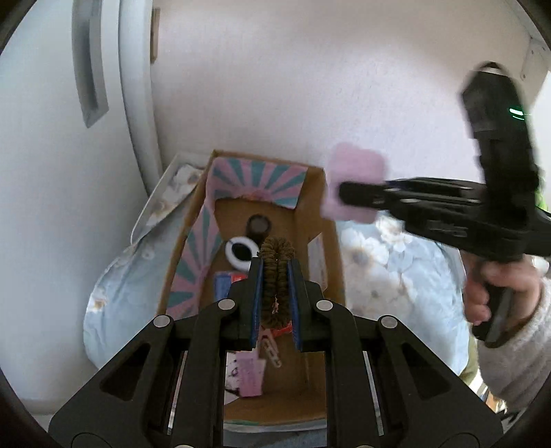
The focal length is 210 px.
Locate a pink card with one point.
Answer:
(250, 377)

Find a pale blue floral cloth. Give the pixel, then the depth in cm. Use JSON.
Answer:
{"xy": [389, 269], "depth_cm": 35.4}

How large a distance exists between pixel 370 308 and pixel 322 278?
13.4cm

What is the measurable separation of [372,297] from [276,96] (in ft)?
1.143

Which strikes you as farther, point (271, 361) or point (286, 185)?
point (286, 185)

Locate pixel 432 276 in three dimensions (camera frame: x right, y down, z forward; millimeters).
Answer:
(343, 119, 365)

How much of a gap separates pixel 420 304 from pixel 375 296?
0.115m

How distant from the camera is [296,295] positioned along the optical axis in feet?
0.291

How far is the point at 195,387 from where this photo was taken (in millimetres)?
42

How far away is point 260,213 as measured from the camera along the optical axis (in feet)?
1.176

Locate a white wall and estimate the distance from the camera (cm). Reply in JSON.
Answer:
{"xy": [276, 86], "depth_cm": 25.8}

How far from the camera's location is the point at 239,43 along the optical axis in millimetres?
207

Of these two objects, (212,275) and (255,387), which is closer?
(255,387)

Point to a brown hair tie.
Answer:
(276, 281)

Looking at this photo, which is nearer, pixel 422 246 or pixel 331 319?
pixel 331 319

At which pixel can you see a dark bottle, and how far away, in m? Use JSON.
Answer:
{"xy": [259, 226], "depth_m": 0.319}

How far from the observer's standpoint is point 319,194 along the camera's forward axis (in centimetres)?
30.4

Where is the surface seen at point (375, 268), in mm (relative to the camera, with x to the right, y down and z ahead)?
(180, 83, 350)

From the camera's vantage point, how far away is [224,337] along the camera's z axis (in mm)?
68

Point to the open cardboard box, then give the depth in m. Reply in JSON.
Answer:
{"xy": [332, 262], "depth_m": 0.233}

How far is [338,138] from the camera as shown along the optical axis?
31.5 centimetres

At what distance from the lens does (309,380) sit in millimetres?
221

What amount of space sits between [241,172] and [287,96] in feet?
0.437
